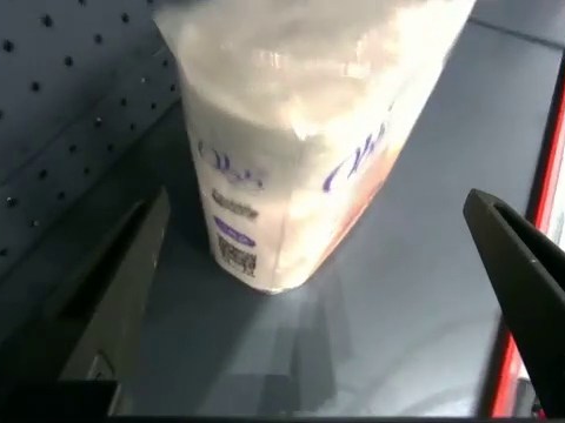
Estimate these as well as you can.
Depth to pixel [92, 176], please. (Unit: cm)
28.7 centimeters.
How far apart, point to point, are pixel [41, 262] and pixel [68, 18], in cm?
15.6 centimeters.
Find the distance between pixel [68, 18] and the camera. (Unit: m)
0.230 meters.
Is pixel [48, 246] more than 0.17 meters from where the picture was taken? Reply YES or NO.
YES.
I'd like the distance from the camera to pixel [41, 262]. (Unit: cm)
26.2 centimeters.
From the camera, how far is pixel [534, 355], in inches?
3.4 inches.
